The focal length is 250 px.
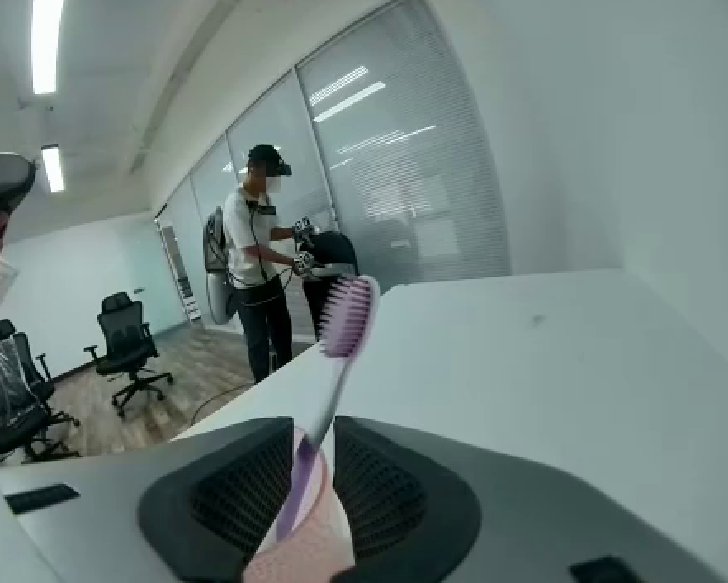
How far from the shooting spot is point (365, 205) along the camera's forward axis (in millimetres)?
1680

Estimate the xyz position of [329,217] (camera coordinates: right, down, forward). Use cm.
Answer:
(-25.2, -56.5, 184.0)

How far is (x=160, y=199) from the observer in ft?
10.554

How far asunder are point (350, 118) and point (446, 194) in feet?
2.642

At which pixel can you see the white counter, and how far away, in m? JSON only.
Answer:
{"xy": [535, 355], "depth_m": 0.289}

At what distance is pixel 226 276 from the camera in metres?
1.414

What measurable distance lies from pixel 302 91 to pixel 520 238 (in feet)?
5.791

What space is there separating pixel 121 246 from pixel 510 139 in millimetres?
5361

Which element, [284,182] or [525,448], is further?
[284,182]

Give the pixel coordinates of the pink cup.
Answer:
(297, 565)

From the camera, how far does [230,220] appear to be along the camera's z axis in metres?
1.188

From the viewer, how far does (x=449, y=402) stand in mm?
251

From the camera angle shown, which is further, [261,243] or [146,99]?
[146,99]

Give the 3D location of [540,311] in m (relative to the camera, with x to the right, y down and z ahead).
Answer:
(0.303, 0.032, 0.398)

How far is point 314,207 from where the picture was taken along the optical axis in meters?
1.871

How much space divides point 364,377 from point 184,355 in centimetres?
318.4

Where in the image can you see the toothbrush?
(345,322)

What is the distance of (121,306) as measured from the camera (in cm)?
179.9

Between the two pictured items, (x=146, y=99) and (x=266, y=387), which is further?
(x=146, y=99)

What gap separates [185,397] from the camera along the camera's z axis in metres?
1.629
